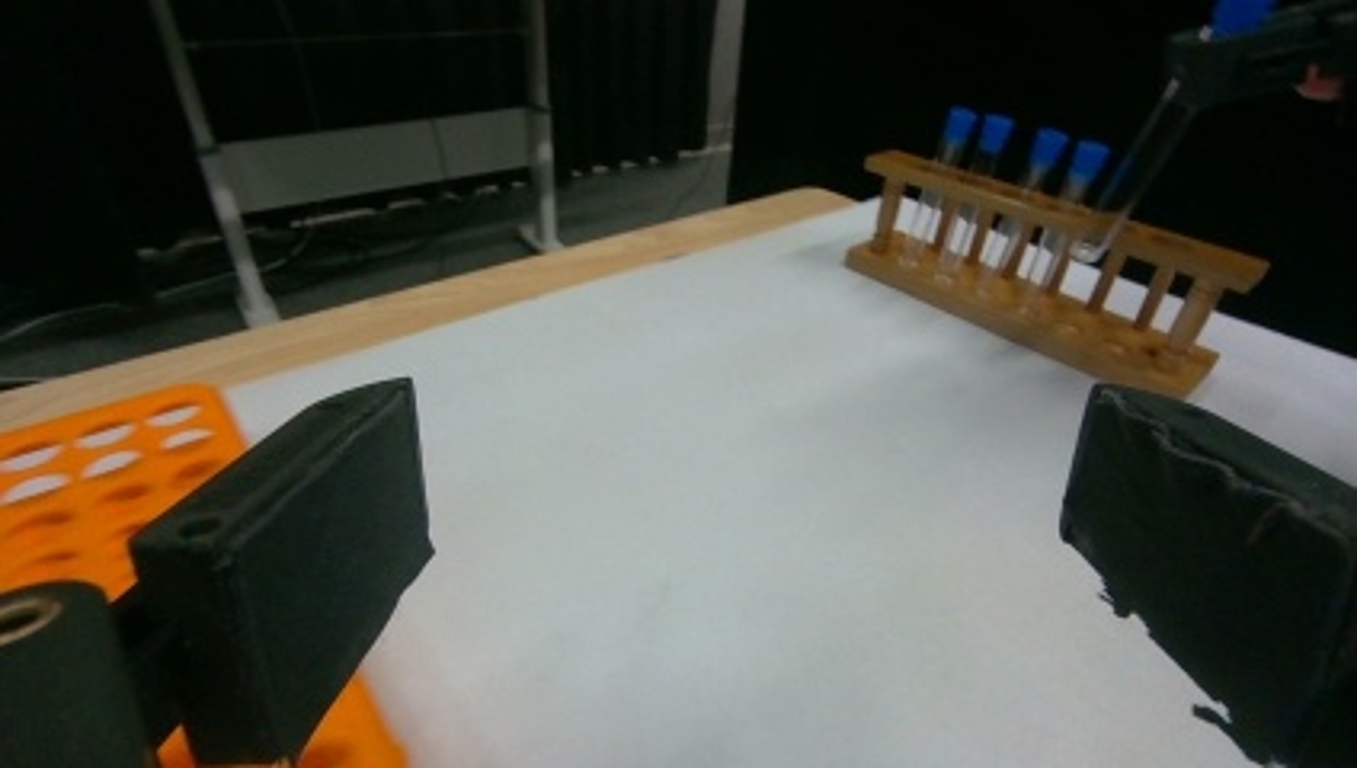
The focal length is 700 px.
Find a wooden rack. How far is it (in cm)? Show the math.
Position in the image: (1108, 344)
Edge pixels: (1029, 342), (1070, 204)
Apparent size = sqrt((1070 - 1029)^2 + (342 - 204)^2) = 144 px
Actual size ≈ 8.8 cm
Depth = focal length * actual size / apparent size = 700 * 8.8 / 144 = 42.8 cm
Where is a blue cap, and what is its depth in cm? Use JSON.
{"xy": [996, 126], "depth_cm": 44.2}
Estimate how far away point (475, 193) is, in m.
2.27
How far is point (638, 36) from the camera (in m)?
2.36
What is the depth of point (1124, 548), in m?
0.08
